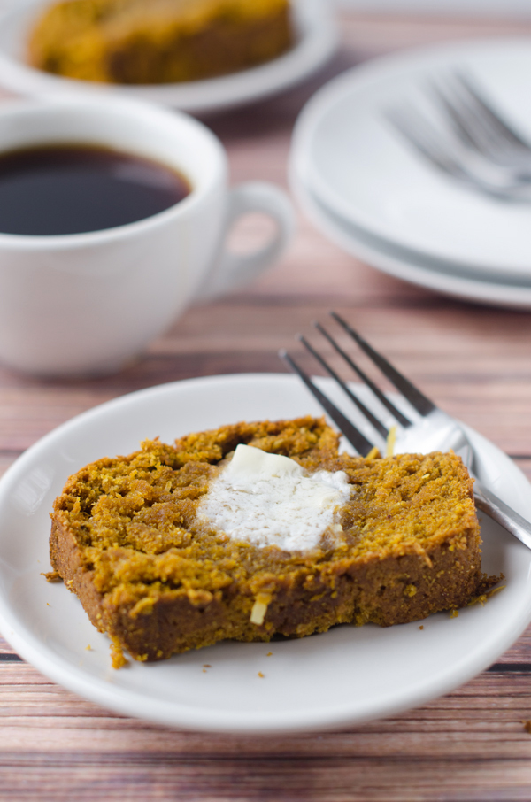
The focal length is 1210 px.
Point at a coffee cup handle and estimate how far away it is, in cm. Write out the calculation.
Location: (261, 258)
Edges: (209, 299), (277, 187)
Span in the image = √((277 - 209)² + (299 - 187)²) = 131 px
Real span ≈ 4.4 cm
Distance from the camera = focal length · real span / span in the image = 1210 · 4.4 / 131 = 40.6 cm
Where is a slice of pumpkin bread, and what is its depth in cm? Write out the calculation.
Location: (245, 580)
Edges: (50, 551), (479, 534)
Span in the image = √((479 - 50)² + (551 - 534)²) = 429 px
Real span ≈ 9.9 cm
Distance from the camera = focal length · real span / span in the image = 1210 · 9.9 / 429 = 27.9 cm
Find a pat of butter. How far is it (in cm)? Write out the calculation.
Location: (273, 500)
Edges: (206, 495), (341, 505)
Span in the image = √((341 - 206)² + (505 - 495)²) = 135 px
Real span ≈ 3.2 cm
Distance from the camera = focal length · real span / span in the image = 1210 · 3.2 / 135 = 28.7 cm
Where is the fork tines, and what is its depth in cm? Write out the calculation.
Location: (374, 389)
Edges: (298, 336), (406, 427)
Span in the image = √((406 - 298)² + (427 - 336)²) = 141 px
Real span ≈ 3.9 cm
Distance from the camera = focal length · real span / span in the image = 1210 · 3.9 / 141 = 33.5 cm
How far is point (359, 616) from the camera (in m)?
0.278
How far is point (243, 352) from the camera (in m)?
0.402
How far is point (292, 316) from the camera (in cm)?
42.1
